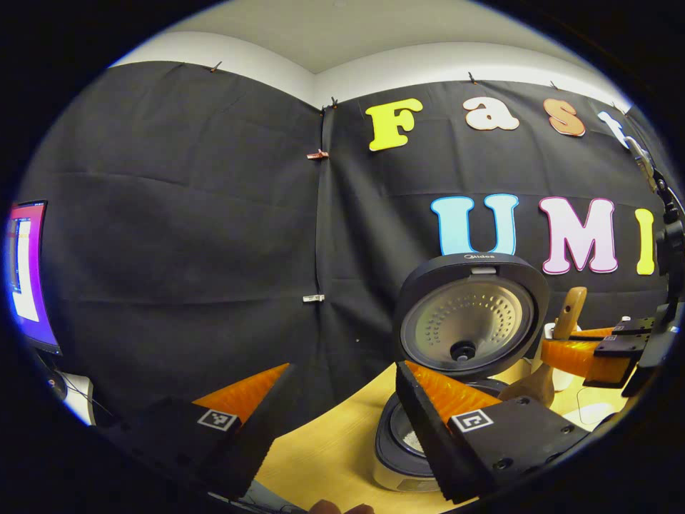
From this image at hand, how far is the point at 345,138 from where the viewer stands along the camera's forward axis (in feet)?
3.29

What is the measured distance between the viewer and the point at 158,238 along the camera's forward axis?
490 millimetres

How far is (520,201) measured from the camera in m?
0.62

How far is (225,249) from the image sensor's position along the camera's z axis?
0.68 m

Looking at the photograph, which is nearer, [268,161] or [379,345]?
[268,161]

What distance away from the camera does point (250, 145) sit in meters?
0.74

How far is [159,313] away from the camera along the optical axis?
47.9cm

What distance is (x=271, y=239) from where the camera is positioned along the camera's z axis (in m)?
0.83

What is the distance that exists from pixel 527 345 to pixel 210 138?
41.66 inches

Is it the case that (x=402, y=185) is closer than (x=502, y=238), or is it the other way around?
(x=502, y=238)

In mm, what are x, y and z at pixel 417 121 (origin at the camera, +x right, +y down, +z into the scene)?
(326, -689, 811)

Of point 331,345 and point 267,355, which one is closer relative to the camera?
point 267,355

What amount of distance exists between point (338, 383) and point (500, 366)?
92.7cm

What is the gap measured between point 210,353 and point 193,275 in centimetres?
28.9

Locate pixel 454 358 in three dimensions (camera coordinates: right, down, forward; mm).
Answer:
(188, 194, 317)

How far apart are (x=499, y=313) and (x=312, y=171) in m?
1.00

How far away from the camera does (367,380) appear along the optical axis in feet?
3.08

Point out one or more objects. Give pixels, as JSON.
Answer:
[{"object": "table", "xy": [327, 457]}, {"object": "lit monitor", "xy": [25, 275]}]
